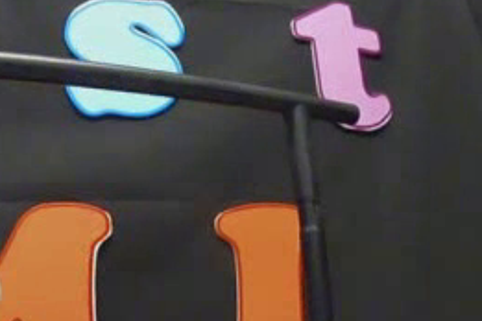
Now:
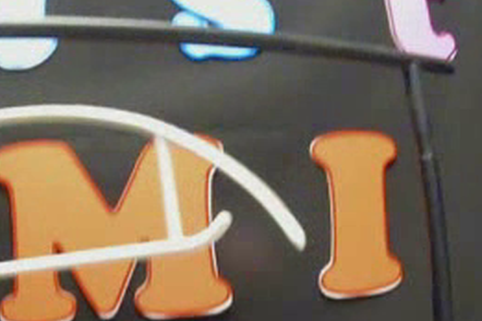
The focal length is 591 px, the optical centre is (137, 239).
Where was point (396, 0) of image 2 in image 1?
[324, 55]
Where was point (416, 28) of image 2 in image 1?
[346, 87]
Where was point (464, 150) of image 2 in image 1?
[393, 226]
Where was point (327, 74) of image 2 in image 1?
[239, 138]
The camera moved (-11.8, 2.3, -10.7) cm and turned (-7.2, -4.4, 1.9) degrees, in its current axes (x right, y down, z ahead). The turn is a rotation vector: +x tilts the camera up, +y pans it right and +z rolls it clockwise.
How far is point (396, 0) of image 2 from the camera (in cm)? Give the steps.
Match in image 1: (324, 55)
Lens distortion: too large to triangulate
Estimated depth ≈ 106.5 cm
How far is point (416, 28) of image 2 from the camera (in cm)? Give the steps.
Match in image 1: (346, 87)
Lens distortion: too large to triangulate
Estimated depth ≈ 106.3 cm
